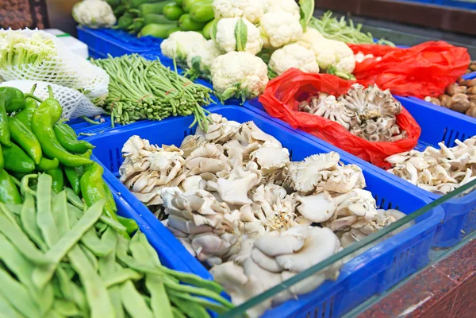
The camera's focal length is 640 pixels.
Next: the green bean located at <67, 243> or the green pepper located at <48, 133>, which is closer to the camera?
green bean

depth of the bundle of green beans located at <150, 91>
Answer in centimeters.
151.1

